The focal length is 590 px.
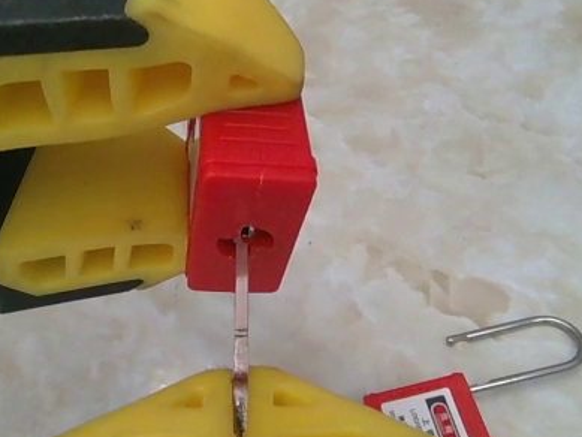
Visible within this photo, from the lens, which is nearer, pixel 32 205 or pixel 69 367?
pixel 32 205

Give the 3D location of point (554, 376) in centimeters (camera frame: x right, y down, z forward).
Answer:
(11.7, 7.0, 28.1)

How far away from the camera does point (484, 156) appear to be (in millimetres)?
351

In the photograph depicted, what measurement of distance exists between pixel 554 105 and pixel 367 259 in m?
0.150

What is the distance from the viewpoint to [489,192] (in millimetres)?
337

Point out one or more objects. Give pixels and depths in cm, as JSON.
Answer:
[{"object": "padlock", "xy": [249, 195], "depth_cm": 10.1}, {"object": "table", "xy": [497, 38], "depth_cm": 40.0}]

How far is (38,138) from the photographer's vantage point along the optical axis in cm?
9.5

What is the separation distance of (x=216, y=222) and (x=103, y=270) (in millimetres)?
42

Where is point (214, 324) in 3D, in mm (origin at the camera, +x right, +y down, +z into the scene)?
(-42, 57, 321)

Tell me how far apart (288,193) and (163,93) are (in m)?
0.028

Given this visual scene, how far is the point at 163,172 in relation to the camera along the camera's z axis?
0.454ft

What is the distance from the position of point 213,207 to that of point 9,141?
0.036 m

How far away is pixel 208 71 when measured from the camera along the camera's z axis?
0.097 metres

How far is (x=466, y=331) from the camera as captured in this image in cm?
29.8

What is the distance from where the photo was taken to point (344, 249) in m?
0.334

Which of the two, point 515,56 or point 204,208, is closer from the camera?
point 204,208

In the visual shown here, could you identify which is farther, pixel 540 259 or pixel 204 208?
pixel 540 259

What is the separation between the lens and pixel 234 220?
10.7 cm
